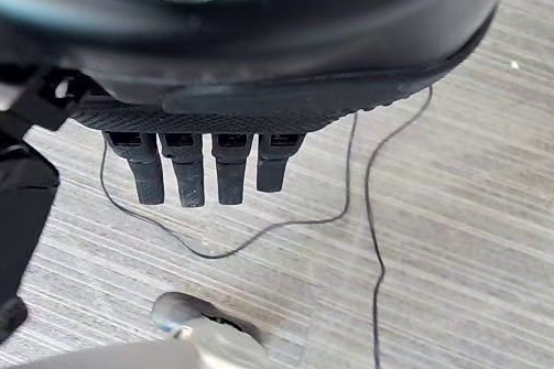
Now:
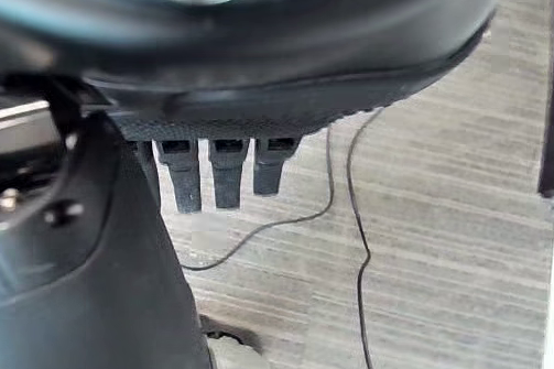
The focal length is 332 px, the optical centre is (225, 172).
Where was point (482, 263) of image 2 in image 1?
[493, 292]
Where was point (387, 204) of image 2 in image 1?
[401, 219]
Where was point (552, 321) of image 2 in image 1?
out of view
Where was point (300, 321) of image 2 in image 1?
[302, 323]
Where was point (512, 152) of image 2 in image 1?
[533, 184]
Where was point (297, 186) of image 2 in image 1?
[313, 191]
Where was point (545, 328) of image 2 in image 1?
[552, 368]
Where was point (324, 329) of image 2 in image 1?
[325, 335]
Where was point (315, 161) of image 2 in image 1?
[333, 168]
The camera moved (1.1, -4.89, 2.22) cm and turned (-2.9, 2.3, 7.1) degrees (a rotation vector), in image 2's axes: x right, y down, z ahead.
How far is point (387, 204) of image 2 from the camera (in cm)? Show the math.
In image 1: (401, 219)
Lens distortion: small
With the camera's turn undone = (401, 219) rotated by (2.9, -2.3, -7.1) degrees = (387, 181)
Disparity in y = 181 - 204 = -23 px
Pixels from centre = 181 - 172 = 9 px
Depth = (focal length × move down - pixels from centre × move ahead) / disparity = (332 × (-4.89) - 9 × 2.22) / (-23) = (-1623.48 - 19.98) / (-23) = -1643.46 / (-23) = 71.5 cm
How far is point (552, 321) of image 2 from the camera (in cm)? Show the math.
In image 1: out of view, so can't triangulate
Depth by eye ≈ 68.1 cm
